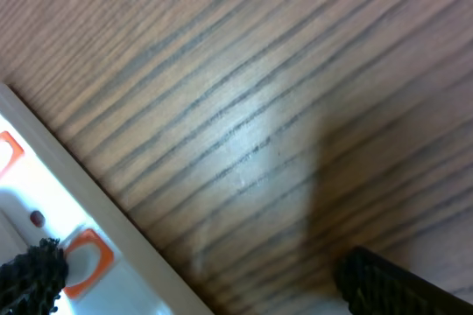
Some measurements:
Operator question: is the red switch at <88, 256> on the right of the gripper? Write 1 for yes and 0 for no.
0
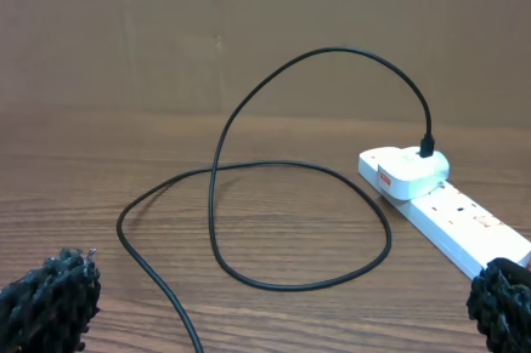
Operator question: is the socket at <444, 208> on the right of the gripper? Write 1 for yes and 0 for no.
1
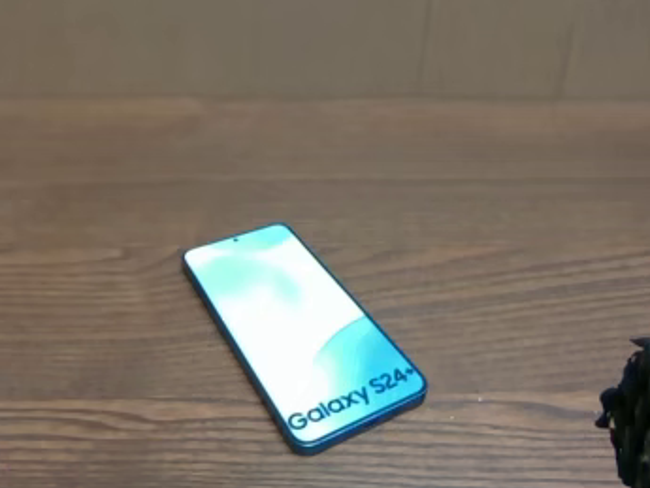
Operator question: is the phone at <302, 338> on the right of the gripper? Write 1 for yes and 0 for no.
1
